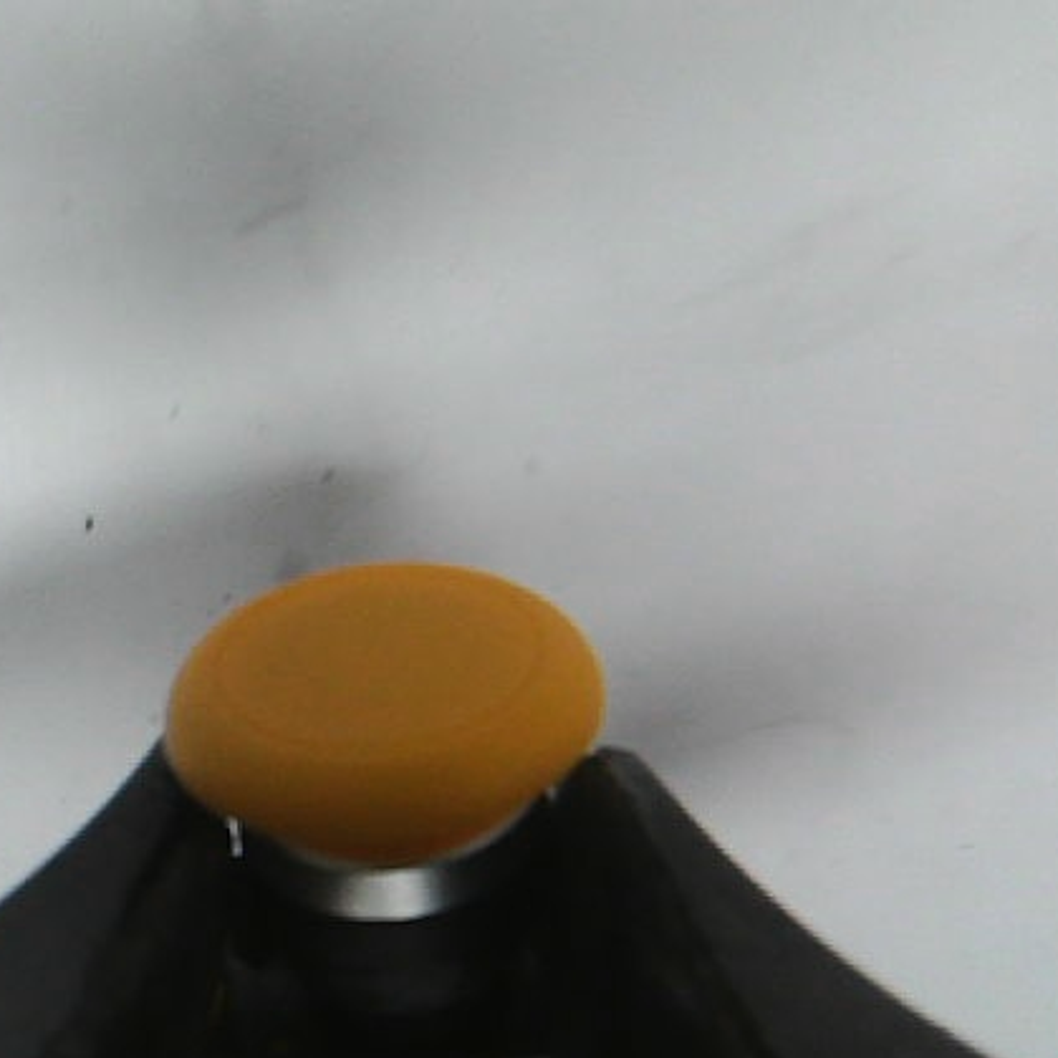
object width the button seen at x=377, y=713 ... 4 centimetres
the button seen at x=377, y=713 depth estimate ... 10 centimetres
